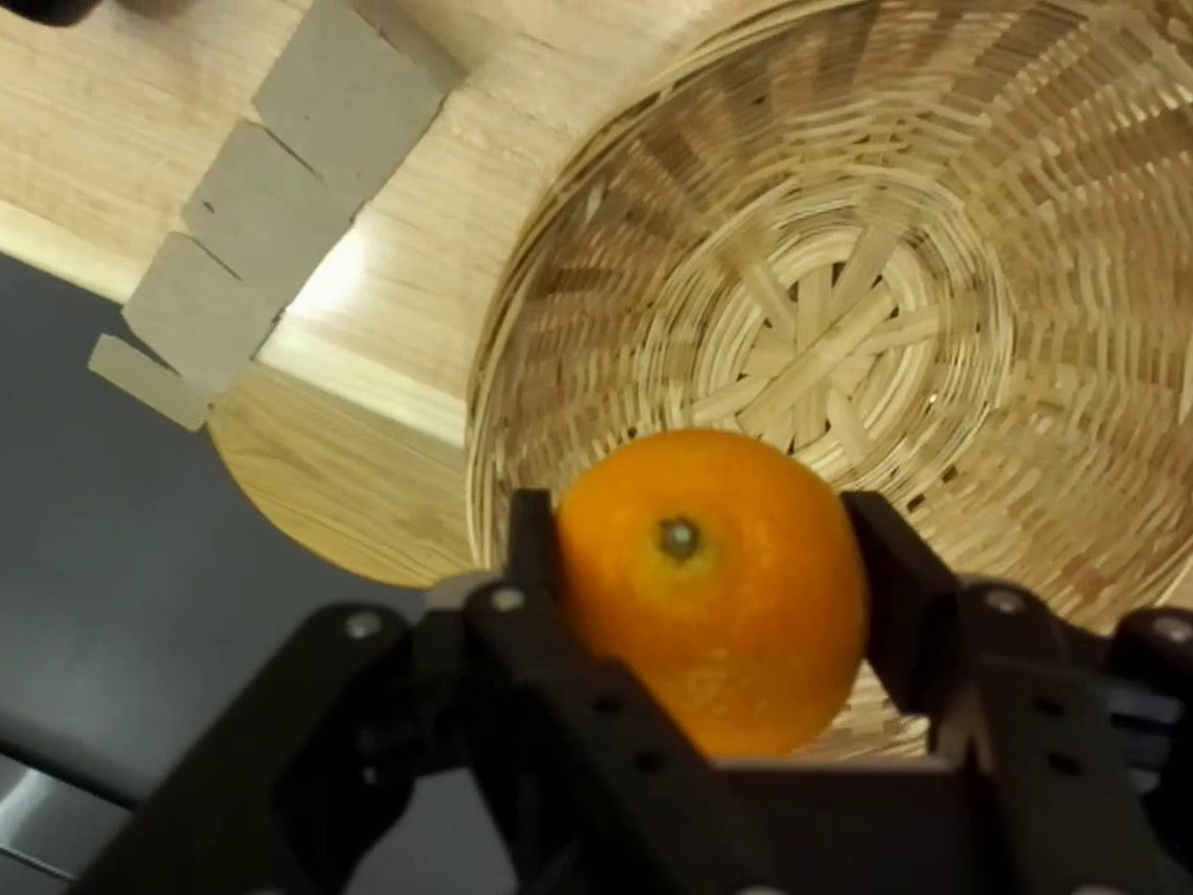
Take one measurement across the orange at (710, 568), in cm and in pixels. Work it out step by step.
Real size ≈ 5.4 cm
Edges: (597, 462), (848, 696)
Size in the image = √((848 - 597)² + (696 - 462)²) = 343 px
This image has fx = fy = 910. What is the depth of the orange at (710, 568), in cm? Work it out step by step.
Distance = focal length × real size / size in the image = 910 × 5.4 / 343 = 14.3 cm
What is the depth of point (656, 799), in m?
0.080
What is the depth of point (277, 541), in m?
1.623
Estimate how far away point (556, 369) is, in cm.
25.1
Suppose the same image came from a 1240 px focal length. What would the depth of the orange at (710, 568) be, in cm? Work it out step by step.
Distance = focal length × real size / size in the image = 1240 × 5.4 / 343 = 19.5 cm
